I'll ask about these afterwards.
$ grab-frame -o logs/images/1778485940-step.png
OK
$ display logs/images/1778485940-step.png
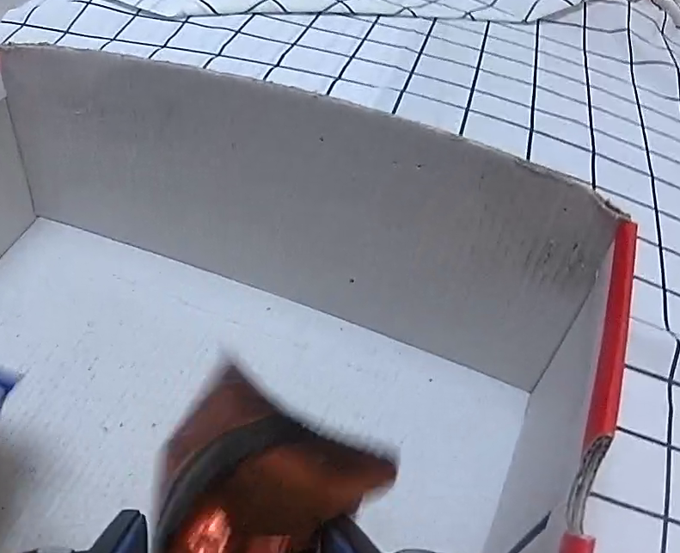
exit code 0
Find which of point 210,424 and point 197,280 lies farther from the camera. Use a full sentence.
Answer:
Looking at point 210,424 and point 197,280, the one further back is point 197,280.
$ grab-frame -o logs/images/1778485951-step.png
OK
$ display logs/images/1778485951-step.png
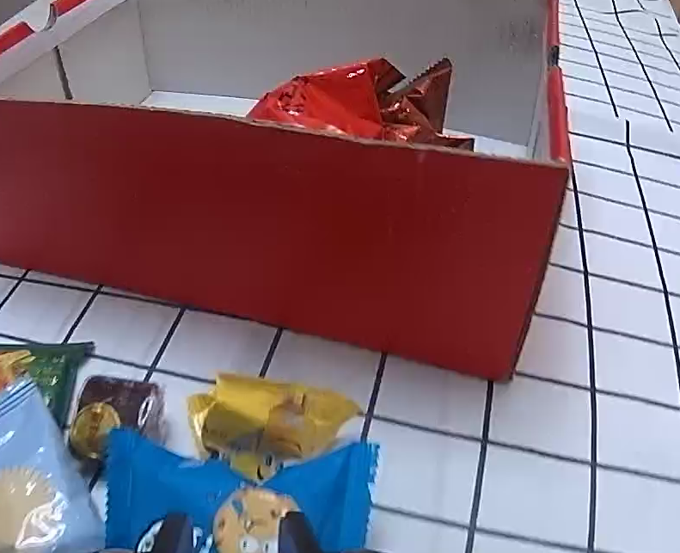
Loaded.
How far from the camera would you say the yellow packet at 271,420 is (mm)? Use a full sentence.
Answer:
The range from the camera to the yellow packet at 271,420 is 204 mm.
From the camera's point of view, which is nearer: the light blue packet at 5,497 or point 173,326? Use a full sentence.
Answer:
Measured from the camera, the closer of the light blue packet at 5,497 and point 173,326 is the light blue packet at 5,497.
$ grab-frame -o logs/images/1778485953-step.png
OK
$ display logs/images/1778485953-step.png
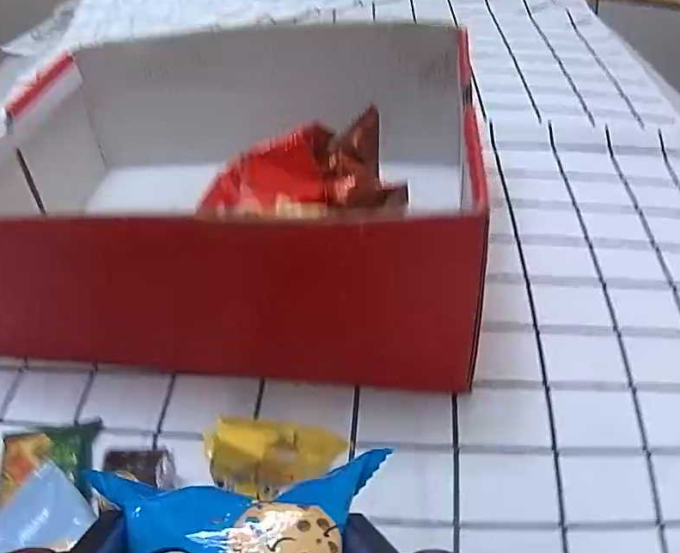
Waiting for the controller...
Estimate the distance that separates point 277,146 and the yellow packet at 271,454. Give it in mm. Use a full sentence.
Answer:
distance from point 277,146 to the yellow packet at 271,454 is roughly 154 mm
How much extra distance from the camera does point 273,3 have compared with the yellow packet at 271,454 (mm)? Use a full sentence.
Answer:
Seen from the camera, point 273,3 lies further off than the yellow packet at 271,454 by about 538 mm.
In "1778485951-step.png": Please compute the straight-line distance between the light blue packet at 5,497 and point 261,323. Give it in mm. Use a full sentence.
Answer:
Between the light blue packet at 5,497 and point 261,323, the distance is 135 mm.
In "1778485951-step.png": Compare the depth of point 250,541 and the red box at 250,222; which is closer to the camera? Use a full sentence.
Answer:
Measured from the camera, the closer of point 250,541 and the red box at 250,222 is point 250,541.
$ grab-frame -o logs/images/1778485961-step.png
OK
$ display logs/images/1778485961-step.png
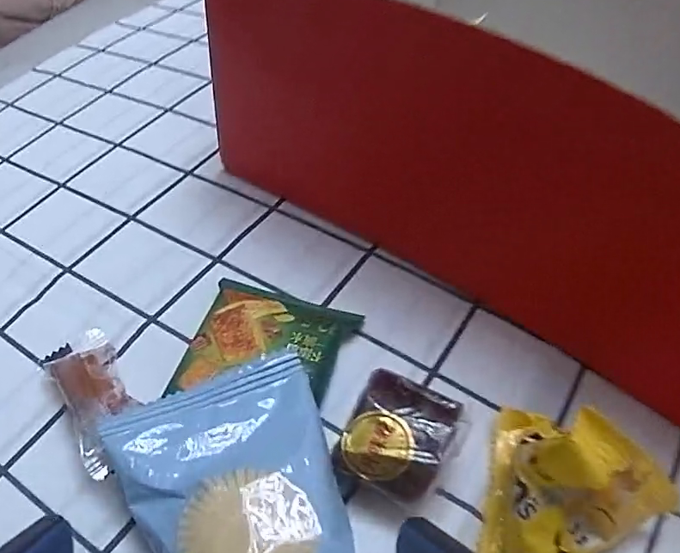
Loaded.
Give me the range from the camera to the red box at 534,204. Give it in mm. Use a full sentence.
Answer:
The distance between the lens and the red box at 534,204 is 195 mm.
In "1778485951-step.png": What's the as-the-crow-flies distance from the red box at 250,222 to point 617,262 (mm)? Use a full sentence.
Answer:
The red box at 250,222 and point 617,262 sit about 204 mm from each other.
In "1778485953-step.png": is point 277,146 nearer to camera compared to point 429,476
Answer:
nope
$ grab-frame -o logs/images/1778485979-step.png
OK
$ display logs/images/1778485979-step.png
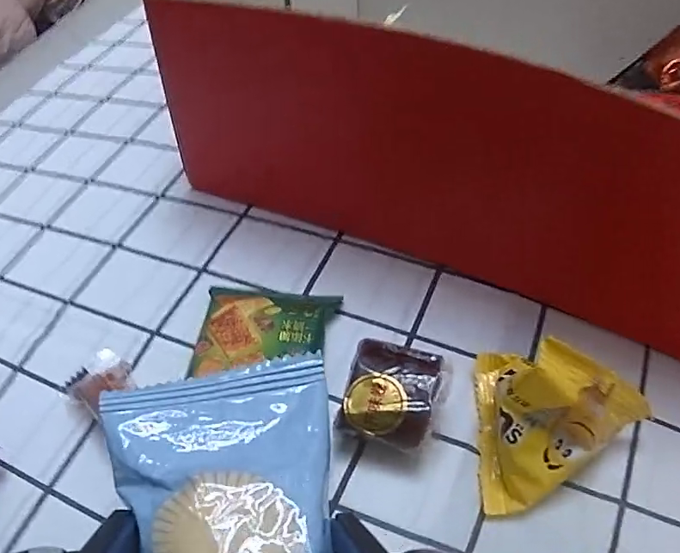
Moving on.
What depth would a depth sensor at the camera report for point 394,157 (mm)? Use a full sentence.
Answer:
Point 394,157 has a depth from the camera of 238 mm.
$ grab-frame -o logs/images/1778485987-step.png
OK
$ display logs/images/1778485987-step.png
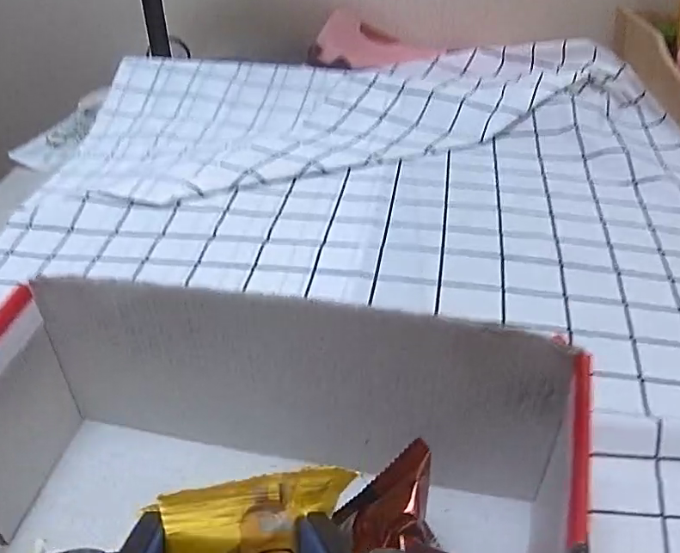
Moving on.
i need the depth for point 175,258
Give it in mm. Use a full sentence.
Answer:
The camera's distance to point 175,258 comes out to 507 mm.
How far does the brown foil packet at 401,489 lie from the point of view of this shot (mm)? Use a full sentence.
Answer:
By my estimate, the brown foil packet at 401,489 is 249 mm from the camera.
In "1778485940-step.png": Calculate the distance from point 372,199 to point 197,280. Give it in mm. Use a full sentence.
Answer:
Taking depth into account, point 372,199 and point 197,280 are 103 mm apart.
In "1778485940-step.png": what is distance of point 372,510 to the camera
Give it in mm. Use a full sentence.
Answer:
Point 372,510 appears at a camera distance of 235 mm.
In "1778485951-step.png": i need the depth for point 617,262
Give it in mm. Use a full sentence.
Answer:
The camera is separated from point 617,262 by 327 mm.
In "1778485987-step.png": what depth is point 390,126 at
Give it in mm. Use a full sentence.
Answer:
Point 390,126 appears at a camera distance of 679 mm.
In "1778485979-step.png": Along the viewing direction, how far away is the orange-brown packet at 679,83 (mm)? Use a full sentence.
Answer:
Looking through the camera, the orange-brown packet at 679,83 is about 275 mm away.
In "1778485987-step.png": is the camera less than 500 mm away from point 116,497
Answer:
yep
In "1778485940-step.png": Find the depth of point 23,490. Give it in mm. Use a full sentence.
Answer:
Point 23,490 has a depth from the camera of 220 mm.
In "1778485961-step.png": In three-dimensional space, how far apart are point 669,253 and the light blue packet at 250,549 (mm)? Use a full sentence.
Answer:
The distance separating point 669,253 and the light blue packet at 250,549 is roughly 142 mm.
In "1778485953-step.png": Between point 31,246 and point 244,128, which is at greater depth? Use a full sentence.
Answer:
When point 31,246 and point 244,128 are compared by camera distance, the farther is point 244,128.
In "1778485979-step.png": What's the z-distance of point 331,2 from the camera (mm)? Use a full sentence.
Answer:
The z-distance from the camera to point 331,2 is 377 mm.
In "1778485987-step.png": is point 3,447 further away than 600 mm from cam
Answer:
nope
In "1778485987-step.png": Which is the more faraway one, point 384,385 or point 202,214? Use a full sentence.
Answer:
Out of point 384,385 and point 202,214, the one further from the camera is point 202,214.
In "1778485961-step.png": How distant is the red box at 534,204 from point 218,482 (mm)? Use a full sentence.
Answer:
Measured point to point, point 218,482 and the red box at 534,204 are 125 mm apart.
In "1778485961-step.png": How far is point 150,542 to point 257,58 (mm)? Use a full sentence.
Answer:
Between point 150,542 and point 257,58, the distance is 171 mm.
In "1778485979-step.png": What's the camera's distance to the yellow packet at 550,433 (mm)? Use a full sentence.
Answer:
The camera's distance to the yellow packet at 550,433 comes out to 192 mm.
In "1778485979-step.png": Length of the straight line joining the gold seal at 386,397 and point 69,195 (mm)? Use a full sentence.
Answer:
As the crow flies, the gold seal at 386,397 to point 69,195 is 212 mm.
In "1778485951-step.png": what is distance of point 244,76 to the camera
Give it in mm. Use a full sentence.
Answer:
Point 244,76 sits 430 mm from the camera.
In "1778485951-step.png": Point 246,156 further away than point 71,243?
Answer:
nope
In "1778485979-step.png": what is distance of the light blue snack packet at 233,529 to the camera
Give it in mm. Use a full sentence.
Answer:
The light blue snack packet at 233,529 has a depth from the camera of 125 mm.
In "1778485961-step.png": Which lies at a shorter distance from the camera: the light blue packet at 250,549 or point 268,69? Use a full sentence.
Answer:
Comparing how far the light blue packet at 250,549 and point 268,69 are from the camera, the nearer is the light blue packet at 250,549.
